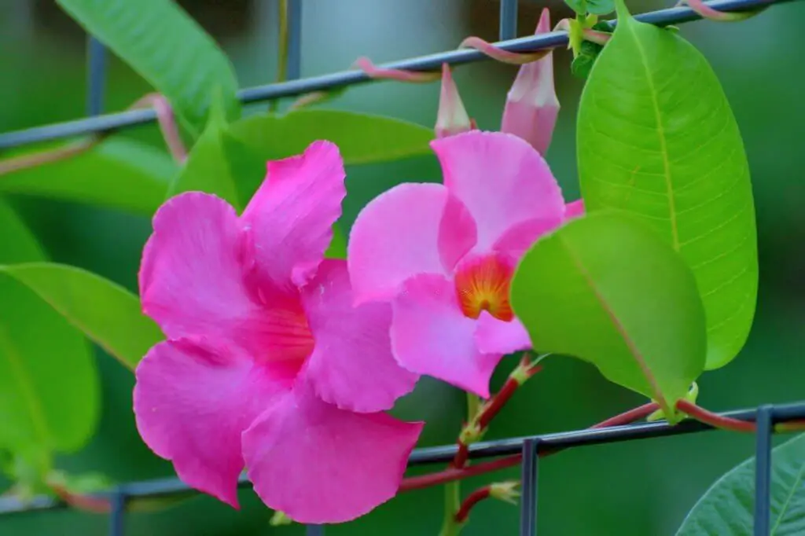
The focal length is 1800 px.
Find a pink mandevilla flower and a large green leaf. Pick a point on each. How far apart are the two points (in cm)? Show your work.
Pink mandevilla flower: at (269, 350), depth ≈ 42.9 cm
Large green leaf: at (336, 130), depth ≈ 48.3 cm
Gap across the image ≈ 5.9 cm
Depth gap = 48.3 - 42.9 = 5.4 cm
Straight-line distance = sqrt(gap across the image^2 + depth gap^2) = sqrt(5.9^2 + 5.4^2) = 8.0 cm
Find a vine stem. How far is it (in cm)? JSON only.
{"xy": [512, 458], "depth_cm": 43.5}
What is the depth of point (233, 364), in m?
0.42
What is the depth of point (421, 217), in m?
0.41
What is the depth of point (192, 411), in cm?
41.5
